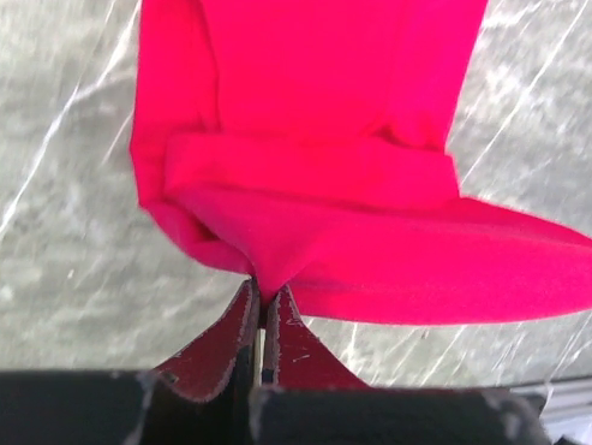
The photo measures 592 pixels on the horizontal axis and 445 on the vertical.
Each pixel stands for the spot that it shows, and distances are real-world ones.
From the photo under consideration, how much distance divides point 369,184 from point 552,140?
0.24 m

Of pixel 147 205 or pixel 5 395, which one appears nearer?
pixel 5 395

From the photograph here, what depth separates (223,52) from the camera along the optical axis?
0.862ft

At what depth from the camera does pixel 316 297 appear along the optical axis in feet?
0.53

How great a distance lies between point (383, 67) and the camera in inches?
12.12

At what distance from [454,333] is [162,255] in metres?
0.32

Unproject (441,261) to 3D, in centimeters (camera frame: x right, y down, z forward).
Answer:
(5.4, 1.4, 17.4)

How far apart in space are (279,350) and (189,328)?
25.1cm

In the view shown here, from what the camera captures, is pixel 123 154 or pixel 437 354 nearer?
pixel 123 154

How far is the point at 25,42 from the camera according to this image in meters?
0.23

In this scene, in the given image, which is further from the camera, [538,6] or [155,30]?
[538,6]

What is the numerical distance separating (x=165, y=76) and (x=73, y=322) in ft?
0.52

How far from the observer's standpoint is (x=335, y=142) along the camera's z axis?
309 mm

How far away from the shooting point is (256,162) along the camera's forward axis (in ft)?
0.91

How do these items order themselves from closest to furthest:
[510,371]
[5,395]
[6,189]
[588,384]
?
[5,395]
[6,189]
[510,371]
[588,384]

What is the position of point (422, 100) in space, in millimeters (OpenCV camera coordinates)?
(89, -86, 335)

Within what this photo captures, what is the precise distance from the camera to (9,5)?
0.715 ft

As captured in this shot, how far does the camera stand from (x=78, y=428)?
0.03m

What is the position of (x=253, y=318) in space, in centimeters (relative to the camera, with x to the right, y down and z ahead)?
(-1.0, 2.2, 11.0)

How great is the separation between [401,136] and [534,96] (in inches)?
6.49

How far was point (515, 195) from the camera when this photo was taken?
0.45m

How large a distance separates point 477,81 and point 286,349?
347 millimetres

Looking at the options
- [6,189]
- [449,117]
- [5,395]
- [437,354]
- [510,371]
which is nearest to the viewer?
[5,395]
